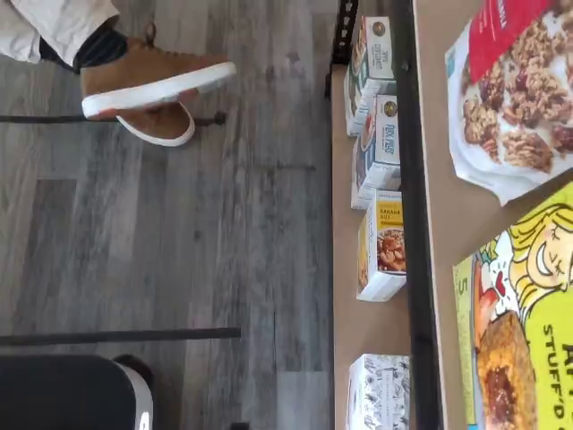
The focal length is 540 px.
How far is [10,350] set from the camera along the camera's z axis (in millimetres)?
1014

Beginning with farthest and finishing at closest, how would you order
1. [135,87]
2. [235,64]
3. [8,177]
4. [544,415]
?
[235,64], [8,177], [135,87], [544,415]

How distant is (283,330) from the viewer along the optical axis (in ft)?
3.412

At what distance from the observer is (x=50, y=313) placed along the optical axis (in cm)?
104.0

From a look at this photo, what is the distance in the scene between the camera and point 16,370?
26.63 inches

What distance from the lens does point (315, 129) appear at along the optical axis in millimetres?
1198

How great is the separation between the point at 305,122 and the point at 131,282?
50.7 centimetres

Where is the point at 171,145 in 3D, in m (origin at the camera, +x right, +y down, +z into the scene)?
(-0.264, -0.170, 1.162)

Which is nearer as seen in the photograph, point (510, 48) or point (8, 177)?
point (510, 48)

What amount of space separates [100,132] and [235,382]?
0.612 m

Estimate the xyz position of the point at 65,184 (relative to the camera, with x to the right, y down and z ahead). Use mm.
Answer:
(-479, -85, 1139)

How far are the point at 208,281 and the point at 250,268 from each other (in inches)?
3.43

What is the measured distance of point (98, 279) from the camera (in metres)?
1.066

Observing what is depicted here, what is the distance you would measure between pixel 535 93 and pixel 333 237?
2.521ft

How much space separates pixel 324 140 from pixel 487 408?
962mm

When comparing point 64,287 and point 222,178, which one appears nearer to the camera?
point 64,287

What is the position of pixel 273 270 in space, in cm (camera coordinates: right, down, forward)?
(-4.2, 9.3, 108.1)

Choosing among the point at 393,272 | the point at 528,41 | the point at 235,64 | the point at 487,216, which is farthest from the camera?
the point at 235,64

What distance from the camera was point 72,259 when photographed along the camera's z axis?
1.080 meters

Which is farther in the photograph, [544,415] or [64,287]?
[64,287]

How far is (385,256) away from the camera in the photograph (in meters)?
0.809

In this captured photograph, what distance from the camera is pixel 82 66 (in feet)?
3.423

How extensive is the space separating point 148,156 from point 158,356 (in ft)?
1.393
